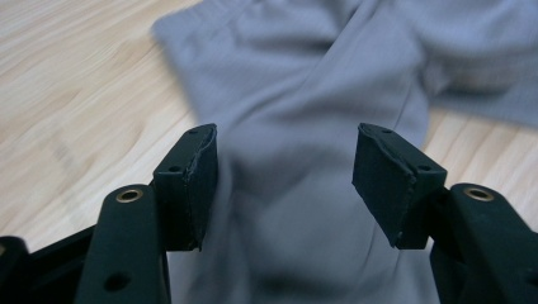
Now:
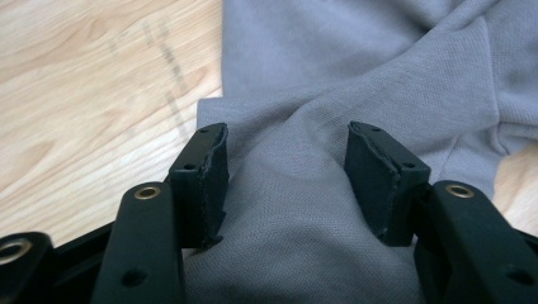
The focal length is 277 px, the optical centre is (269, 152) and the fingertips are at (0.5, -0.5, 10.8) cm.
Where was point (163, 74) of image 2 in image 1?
[54, 169]
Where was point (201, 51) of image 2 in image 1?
[90, 141]
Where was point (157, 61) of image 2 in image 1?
[50, 159]
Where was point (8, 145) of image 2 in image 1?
out of view
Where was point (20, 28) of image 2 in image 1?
out of view
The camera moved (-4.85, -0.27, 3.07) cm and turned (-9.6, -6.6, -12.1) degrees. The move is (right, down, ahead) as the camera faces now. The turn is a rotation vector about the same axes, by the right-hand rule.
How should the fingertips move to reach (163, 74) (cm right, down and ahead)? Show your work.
In image 1: (54, 169)
Lens distortion: small
Corrected for the turn = (54, 169) rotated by (9.6, 6.6, 12.1) degrees = (104, 84)
Shift in x = 104 - 163 = -59 px
Pixels from centre = 104 - 269 = -165 px
Depth = (focal length × move right - pixels from centre × move ahead) / shift = (277 × (-4.85) - (-165) × 3.07) / (-59) = (-1343.45 - (-506.55)) / (-59) = -836.9 / (-59) = 14.2 cm
Right of the camera = (x - centre x) × depth / focal length = (163 - 269) × 14.2 / 277 = -5.4 cm
Down from the camera = (y - centre y) × depth / focal length = (74 - 152) × 14.2 / 277 = -4.0 cm
From the fingertips = (right, down, depth) - fingertips = (-5.4, -4.0, 14.2) - (0.5, -0.5, 10.8) = (-5.9, -3.5, 3.4) cm
Between the fingers? no
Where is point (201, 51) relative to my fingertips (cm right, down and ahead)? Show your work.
In image 1: (90, 141)
Lens distortion: small
Corrected for the turn = (90, 141) rotated by (9.6, 6.6, 12.1) degrees = (138, 63)
Shift in x = 138 - 201 = -63 px
Pixels from centre = 138 - 269 = -131 px
Depth = (focal length × move right - pixels from centre × move ahead) / shift = (277 × (-4.85) - (-131) × 3.07) / (-63) = (-1343.45 - (-402.17)) / (-63) = -941.28 / (-63) = 14.9 cm
Right of the camera = (x - centre x) × depth / focal length = (201 - 269) × 14.9 / 277 = -3.7 cm
Down from the camera = (y - centre y) × depth / focal length = (51 - 152) × 14.9 / 277 = -5.4 cm
From the fingertips = (right, down, depth) - fingertips = (-3.7, -5.4, 14.9) - (0.5, -0.5, 10.8) = (-4.2, -4.9, 4.1) cm
Between the fingers? no
